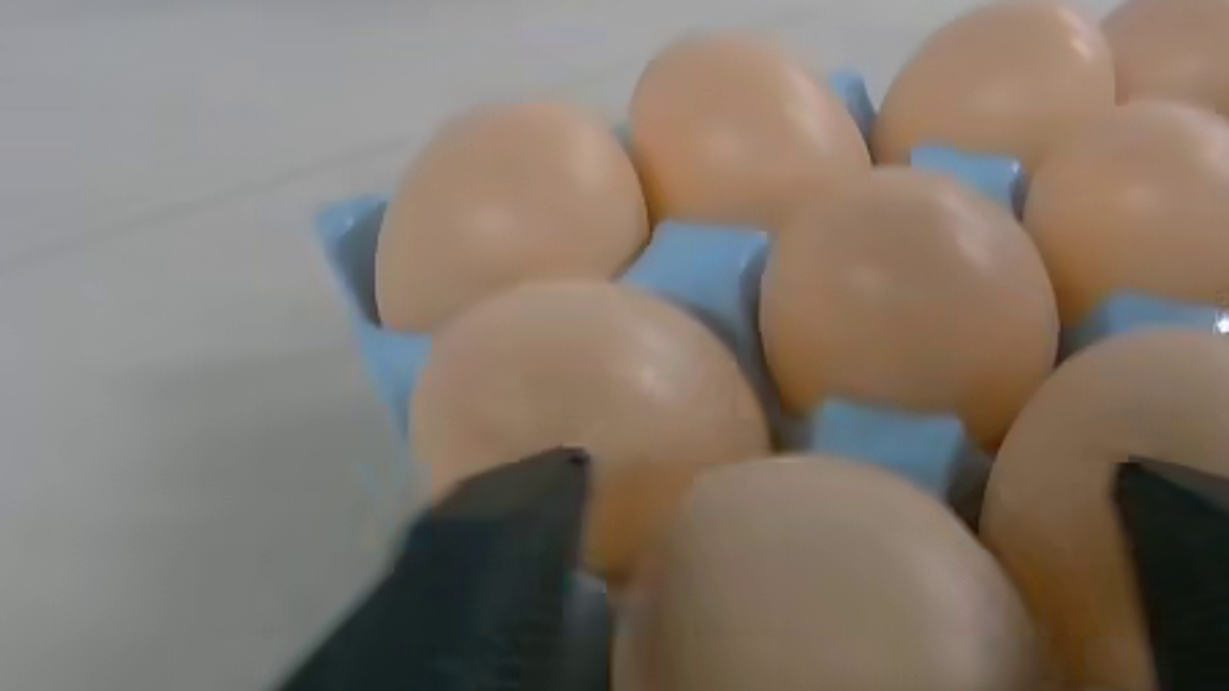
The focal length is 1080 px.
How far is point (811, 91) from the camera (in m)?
0.173
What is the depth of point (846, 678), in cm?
8.9
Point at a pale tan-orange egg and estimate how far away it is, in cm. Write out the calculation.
Position in the image: (517, 194)
Opposite edges: (378, 243), (631, 166)
Size in pixels = sqrt((631 - 378)**2 + (243 - 166)**2) = 264 px
Actual size ~ 3.9 cm
Distance from the camera = focal length * actual size / size in pixels = 1080 * 3.9 / 264 = 16.0 cm
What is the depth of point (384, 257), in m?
0.159
